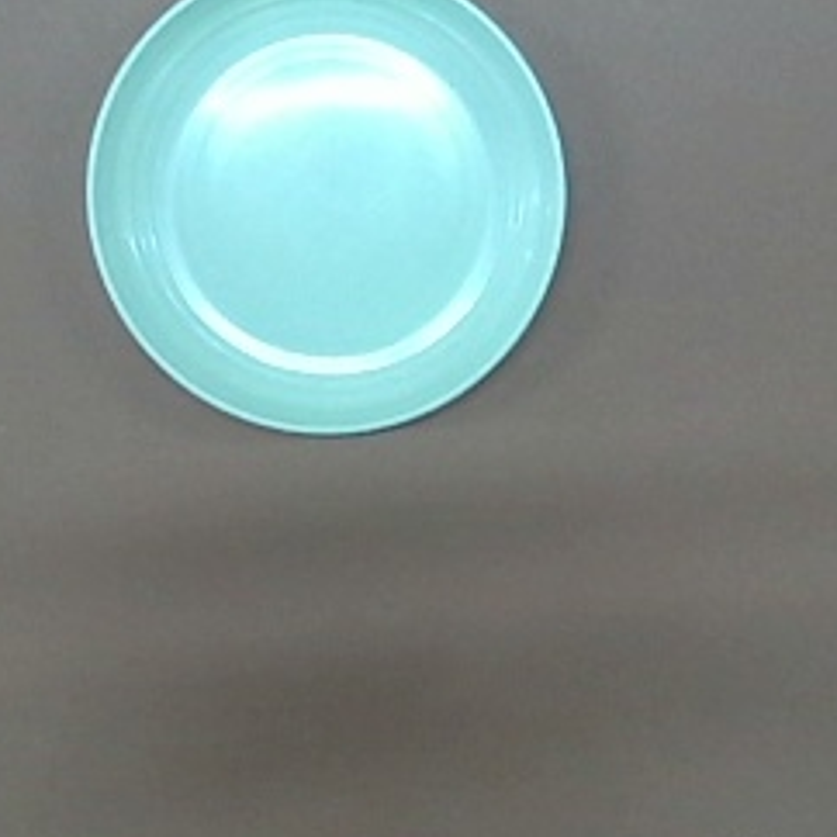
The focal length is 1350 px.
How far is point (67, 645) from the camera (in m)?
0.604
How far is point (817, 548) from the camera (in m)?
0.598
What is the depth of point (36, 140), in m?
0.574
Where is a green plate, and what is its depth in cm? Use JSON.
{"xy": [330, 157], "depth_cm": 57.0}
